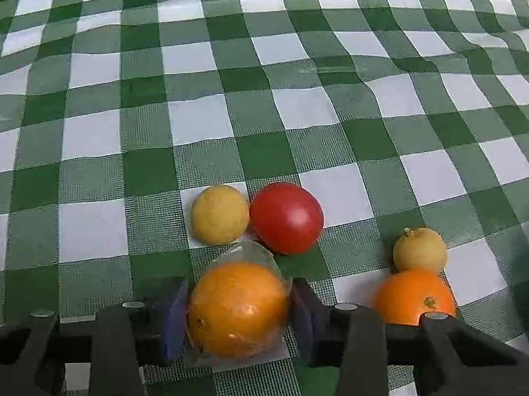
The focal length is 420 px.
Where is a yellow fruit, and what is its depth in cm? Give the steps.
Location: (220, 210)
Edges: (219, 184), (219, 244)
Apparent size = 244 - 184 = 60 px
True size ≈ 2.7 cm
Depth = focal length · true size / apparent size = 420 · 2.7 / 60 = 18.9 cm
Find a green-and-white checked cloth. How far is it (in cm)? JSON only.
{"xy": [421, 19], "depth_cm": 30.3}
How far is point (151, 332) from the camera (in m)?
0.097
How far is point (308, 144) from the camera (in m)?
0.225
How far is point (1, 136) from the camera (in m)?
0.216
